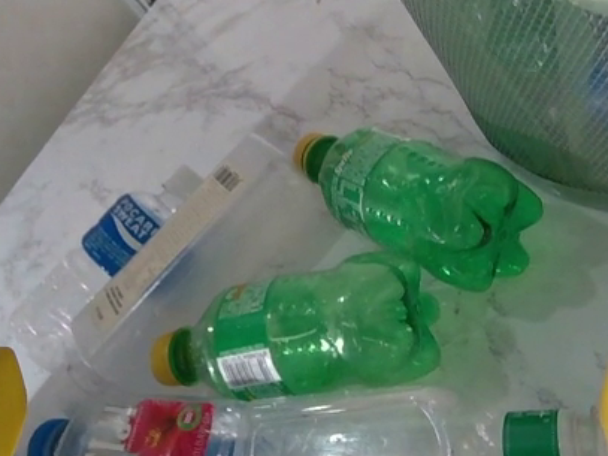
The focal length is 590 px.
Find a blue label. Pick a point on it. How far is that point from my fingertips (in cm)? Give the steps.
Where the fingertips would meet: pixel (312, 381), depth ≈ 9.3 cm
Blue label: pixel (127, 225), depth ≈ 39.3 cm
Ahead = object depth - fingertip depth = 39.3 - 9.3 = 30.0 cm
Right of the fingertips ≈ -12.2 cm
Down from the fingertips ≈ 1.1 cm
Distance = √(ahead² + right² + down²) = √(30.0² + (-12.2)² + 1.1²) = 32.4 cm
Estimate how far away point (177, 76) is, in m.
0.628
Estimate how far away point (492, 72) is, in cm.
24.1
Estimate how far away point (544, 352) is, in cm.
26.2
